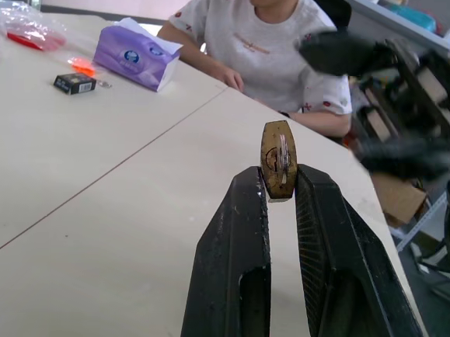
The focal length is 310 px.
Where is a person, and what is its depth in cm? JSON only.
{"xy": [260, 27], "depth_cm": 90.2}
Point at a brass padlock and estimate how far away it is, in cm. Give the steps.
Position in the image: (277, 159)
Edges: (261, 162), (296, 159)
Apparent span = √((296 - 261)² + (162 - 159)²) = 35 px
True span ≈ 1.1 cm
Distance = focal length × true span / apparent span = 310 × 1.1 / 35 = 9.7 cm
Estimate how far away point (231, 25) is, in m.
0.920
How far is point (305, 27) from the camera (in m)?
0.880
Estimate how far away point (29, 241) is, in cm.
22.0
